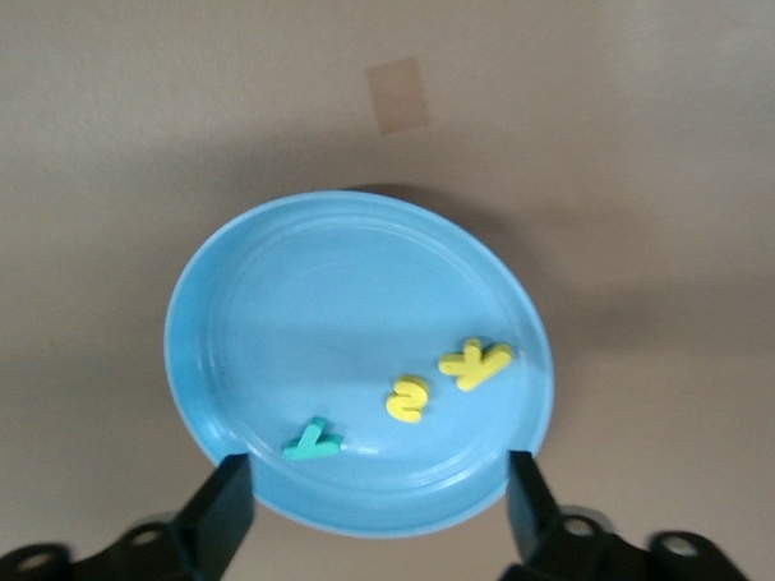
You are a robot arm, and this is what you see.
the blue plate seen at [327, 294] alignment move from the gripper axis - 3 centimetres to the left and 5 centimetres up
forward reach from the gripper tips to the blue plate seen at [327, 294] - 9 centimetres
